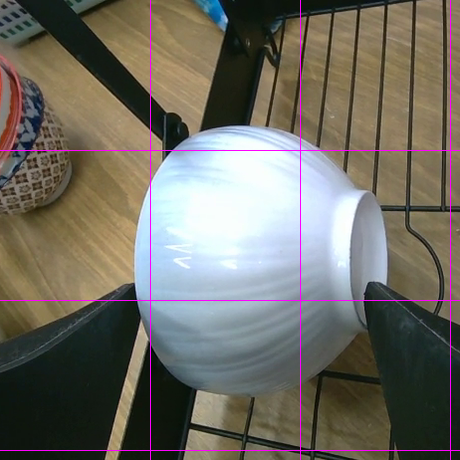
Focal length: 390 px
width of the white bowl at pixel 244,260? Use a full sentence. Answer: The real-world width of the white bowl at pixel 244,260 is close to 3.8 inches.
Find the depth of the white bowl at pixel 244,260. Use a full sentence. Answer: The camera is separated from the white bowl at pixel 244,260 by 4.8 inches.
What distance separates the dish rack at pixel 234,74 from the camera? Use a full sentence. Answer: In camera coordinates, the dish rack at pixel 234,74 has a depth of 9.1 inches.
